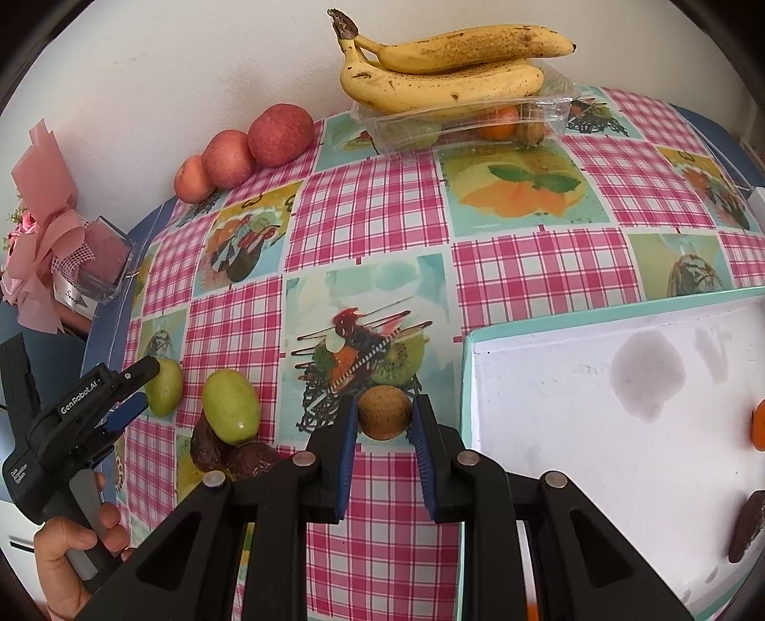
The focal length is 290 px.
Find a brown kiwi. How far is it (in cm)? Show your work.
Location: (384, 416)
Endpoints: (384, 385), (384, 441)
Span in pixels = 441 - 385 = 56 px
True span ≈ 2.5 cm
Depth = focal length · true span / span in pixels = 290 · 2.5 / 56 = 12.9 cm
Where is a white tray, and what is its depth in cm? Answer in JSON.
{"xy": [570, 422], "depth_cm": 12.1}
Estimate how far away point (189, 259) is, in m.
0.262
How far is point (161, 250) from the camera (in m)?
0.300
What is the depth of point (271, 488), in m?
0.062
